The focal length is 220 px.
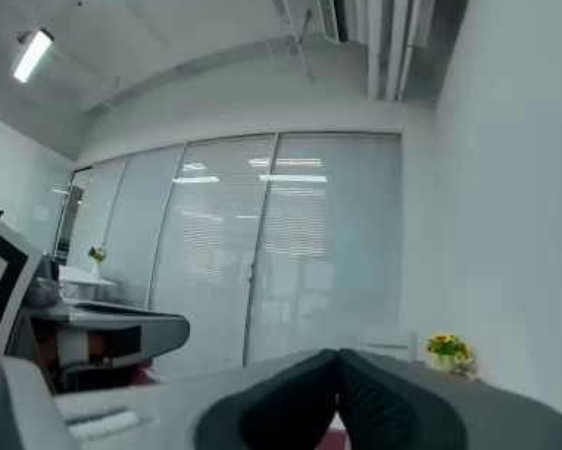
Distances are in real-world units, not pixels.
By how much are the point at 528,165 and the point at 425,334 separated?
1.157 meters

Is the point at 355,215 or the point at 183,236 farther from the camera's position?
the point at 183,236

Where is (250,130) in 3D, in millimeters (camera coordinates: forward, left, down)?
(2063, 303, -882)

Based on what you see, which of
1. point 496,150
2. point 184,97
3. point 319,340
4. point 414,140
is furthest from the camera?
point 184,97

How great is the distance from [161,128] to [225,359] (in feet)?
8.591

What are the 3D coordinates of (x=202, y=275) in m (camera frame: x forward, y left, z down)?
(1.830, 0.656, 0.405)

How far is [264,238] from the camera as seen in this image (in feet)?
5.640

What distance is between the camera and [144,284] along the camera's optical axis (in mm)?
2055

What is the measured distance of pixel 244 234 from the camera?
1783 mm

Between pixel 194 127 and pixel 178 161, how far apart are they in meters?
0.408

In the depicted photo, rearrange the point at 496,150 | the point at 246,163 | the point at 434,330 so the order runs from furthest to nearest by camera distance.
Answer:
the point at 246,163 → the point at 434,330 → the point at 496,150

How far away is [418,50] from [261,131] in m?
1.708

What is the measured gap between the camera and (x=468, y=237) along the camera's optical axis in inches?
31.86

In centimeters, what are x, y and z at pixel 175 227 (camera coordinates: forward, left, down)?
(207.6, 97.9, 1.2)

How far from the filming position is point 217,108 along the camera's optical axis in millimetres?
2340

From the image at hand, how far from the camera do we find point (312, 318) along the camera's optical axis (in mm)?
1428

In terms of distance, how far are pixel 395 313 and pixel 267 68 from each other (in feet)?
8.933

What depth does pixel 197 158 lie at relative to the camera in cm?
222.9

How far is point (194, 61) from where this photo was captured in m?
2.580

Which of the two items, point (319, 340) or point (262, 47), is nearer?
point (319, 340)

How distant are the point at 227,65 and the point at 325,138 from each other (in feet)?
6.051

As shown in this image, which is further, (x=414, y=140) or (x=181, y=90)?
(x=181, y=90)

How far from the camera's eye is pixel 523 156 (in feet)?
1.446
